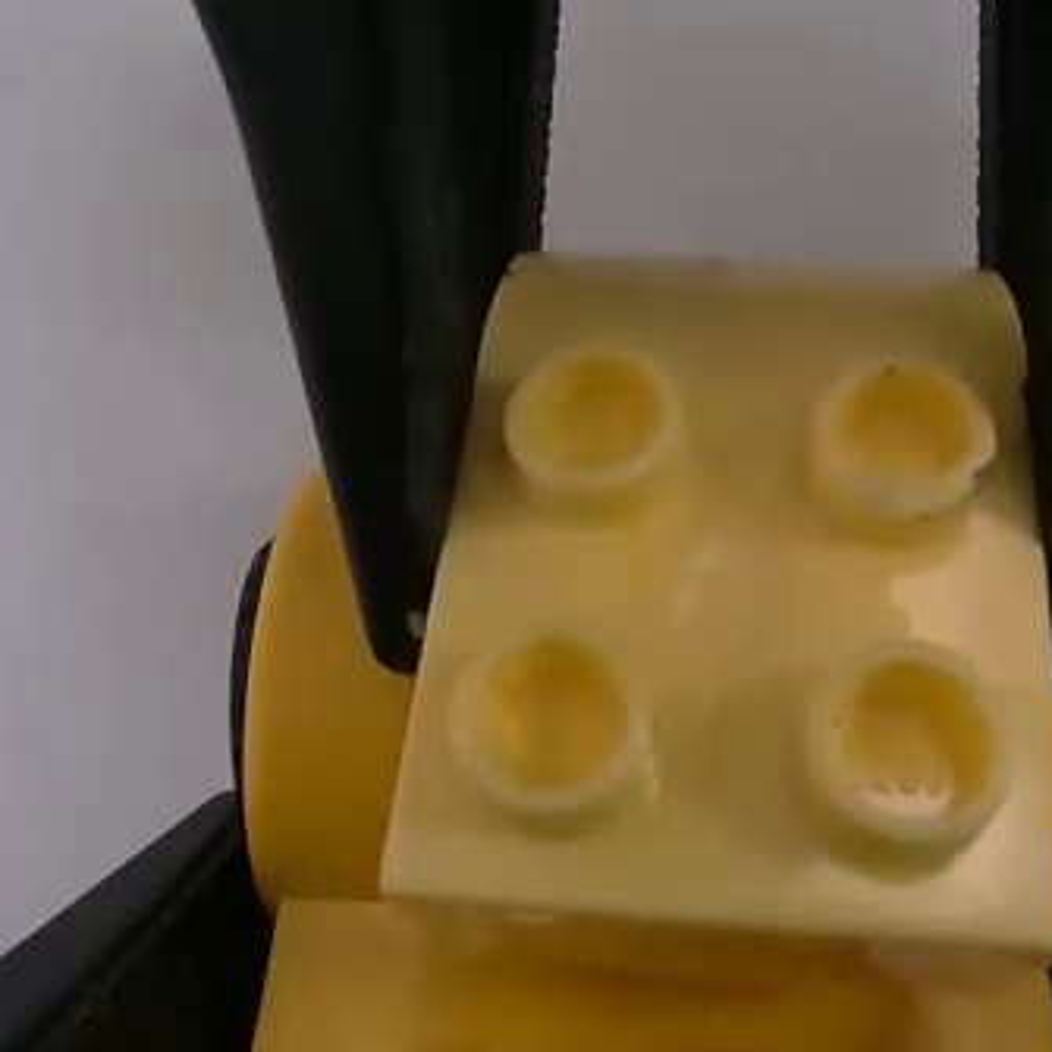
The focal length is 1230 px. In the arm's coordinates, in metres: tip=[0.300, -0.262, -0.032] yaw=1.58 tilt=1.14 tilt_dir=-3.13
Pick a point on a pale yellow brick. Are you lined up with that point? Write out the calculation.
Pale yellow brick: pixel (723, 595)
Going straight down, the gripper lands at: (661, 858)
Offset right in the picture ≈ 0.004 m
Offset up in the picture ≈ 0.000 m
Picture right, in the arm's axes = (cos(yaw), sin(yaw)) = (cos(1.58), sin(1.58)) = (-0.009, 1.000)
Picture up, in the arm's axes = (-sin(yaw), cos(yaw)) = (-1.000, -0.009)
Move = offset right * picture right + offset up * picture up = 0.004 * (-0.009, 1.000) + 0.000 * (-1.000, -0.009) = (0.000, 0.004) m
Goal = tip + move = (0.300, -0.262) + (0.000, 0.004) = (0.300, -0.258) m
Length of the move = sqrt(0.000^2 + 0.004^2) = 0.004 m
Lined up (within 0.02 m)? 0.004 < 0.02, so yes
